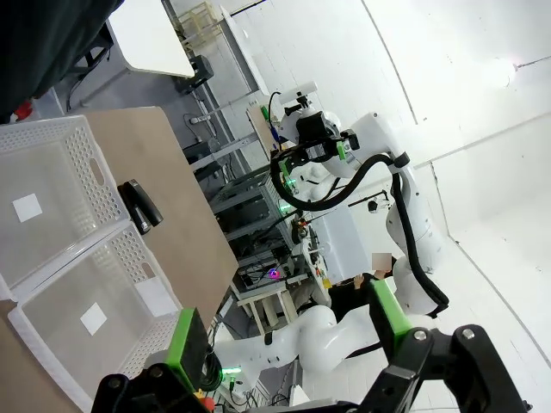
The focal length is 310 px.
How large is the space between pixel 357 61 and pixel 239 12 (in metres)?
1.537

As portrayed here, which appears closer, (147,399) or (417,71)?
(147,399)

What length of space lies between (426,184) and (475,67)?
5.309 ft

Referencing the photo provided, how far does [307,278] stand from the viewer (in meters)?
2.769

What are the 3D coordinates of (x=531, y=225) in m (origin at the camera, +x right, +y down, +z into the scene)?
(2.977, 0.172, 2.791)

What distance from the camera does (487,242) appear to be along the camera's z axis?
3.107 m

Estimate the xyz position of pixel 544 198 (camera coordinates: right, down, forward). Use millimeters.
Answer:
(3523, -169, 3032)

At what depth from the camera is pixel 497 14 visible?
260.7 centimetres

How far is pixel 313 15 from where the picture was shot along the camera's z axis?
3114mm

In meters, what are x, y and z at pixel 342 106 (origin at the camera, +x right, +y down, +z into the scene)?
(0.754, -1.215, 3.437)

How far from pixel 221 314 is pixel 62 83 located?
206.3cm

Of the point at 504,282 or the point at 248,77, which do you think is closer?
the point at 504,282

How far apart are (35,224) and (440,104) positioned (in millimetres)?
3851

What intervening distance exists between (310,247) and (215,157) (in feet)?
3.750

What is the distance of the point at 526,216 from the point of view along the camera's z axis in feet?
9.833

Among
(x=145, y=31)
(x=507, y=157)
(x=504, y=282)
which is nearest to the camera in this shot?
(x=145, y=31)

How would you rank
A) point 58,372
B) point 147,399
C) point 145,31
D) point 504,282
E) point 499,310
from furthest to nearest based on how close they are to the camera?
point 504,282 > point 499,310 > point 145,31 > point 58,372 > point 147,399

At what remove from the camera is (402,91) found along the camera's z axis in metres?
3.240

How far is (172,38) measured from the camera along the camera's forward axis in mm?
1206

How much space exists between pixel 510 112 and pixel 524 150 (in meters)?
0.552

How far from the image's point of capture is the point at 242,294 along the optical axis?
2797mm

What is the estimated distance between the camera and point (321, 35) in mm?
3190
